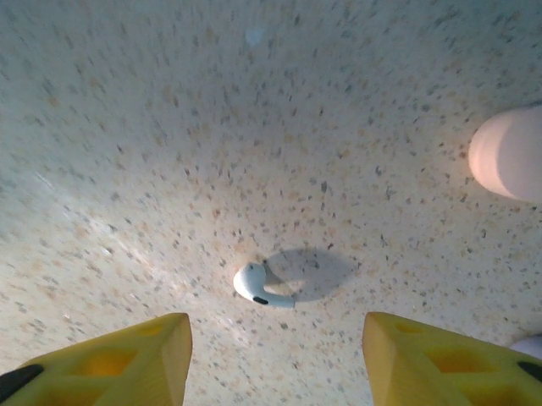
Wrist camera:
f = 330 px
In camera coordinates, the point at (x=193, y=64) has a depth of 0.142 m.
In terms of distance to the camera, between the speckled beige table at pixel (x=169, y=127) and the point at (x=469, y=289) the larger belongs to the point at (x=469, y=289).
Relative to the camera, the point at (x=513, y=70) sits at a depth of 0.148 m.
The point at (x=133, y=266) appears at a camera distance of 0.160 m.
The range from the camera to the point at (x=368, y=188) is 0.157 m.
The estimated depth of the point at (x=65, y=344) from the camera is 0.167 m.
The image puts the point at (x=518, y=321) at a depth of 0.176 m.
